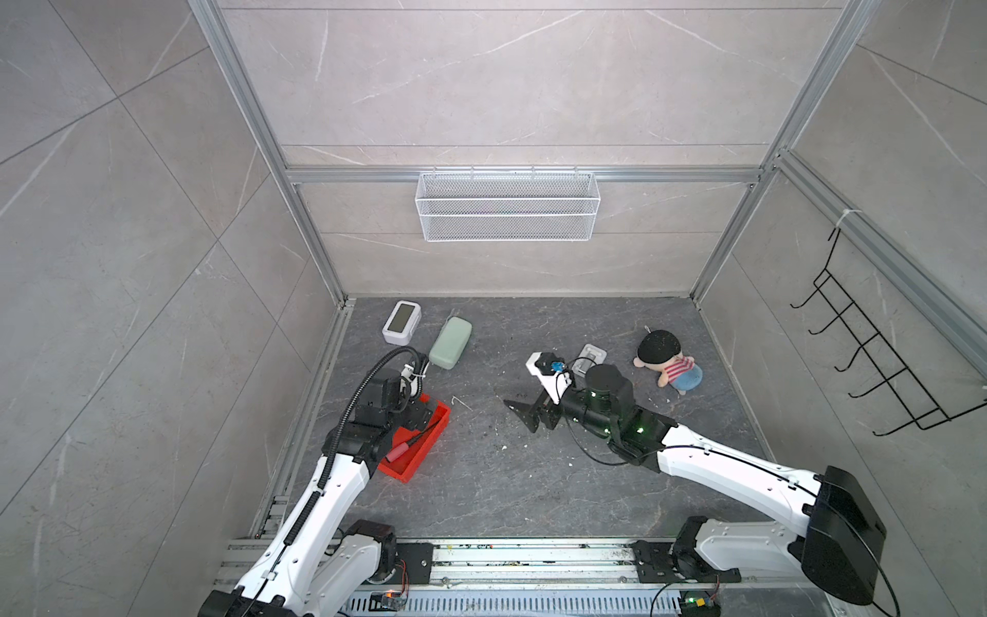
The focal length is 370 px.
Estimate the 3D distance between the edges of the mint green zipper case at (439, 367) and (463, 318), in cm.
17.7
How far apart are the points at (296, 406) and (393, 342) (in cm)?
31.0
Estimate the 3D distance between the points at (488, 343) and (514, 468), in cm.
37.5
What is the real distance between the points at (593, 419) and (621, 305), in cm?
67.8
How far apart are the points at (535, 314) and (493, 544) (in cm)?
65.2
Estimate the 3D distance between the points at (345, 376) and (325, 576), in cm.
59.1
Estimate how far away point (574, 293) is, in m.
1.27
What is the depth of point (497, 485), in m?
0.85
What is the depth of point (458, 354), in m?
1.06
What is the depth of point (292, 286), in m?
1.02
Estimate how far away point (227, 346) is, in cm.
76.9
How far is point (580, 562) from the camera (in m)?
0.77
